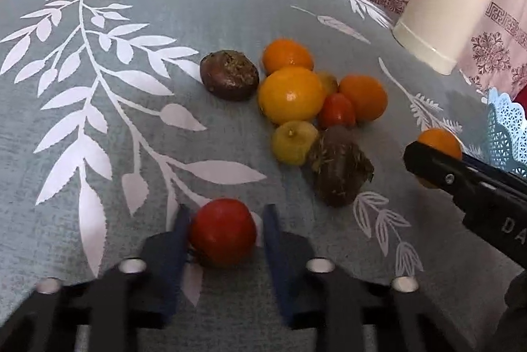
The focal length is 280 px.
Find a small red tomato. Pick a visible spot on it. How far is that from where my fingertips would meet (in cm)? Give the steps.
Where the fingertips would meet: pixel (223, 217), depth ≈ 13.1 cm
Small red tomato: pixel (223, 232), depth ≈ 10.4 cm
Ahead = object depth - fingertip depth = 10.4 - 13.1 = -2.7 cm
Right of the fingertips ≈ 0.0 cm
Down from the fingertips ≈ -0.1 cm
Distance = sqrt(ahead^2 + right^2 + down^2) = sqrt((-2.7)^2 + 0.0^2 + (-0.1)^2) = 2.7 cm
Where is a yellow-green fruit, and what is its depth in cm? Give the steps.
Pixel: (291, 141)
Edges: (281, 162), (302, 121)
Size in pixels = sqrt((302 - 281)^2 + (162 - 121)^2) = 46 px
True size ≈ 2.6 cm
Depth = focal length * true size / size in pixels = 280 * 2.6 / 46 = 15.8 cm
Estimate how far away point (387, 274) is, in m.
0.122
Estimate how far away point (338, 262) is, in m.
0.125
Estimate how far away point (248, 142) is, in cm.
16.7
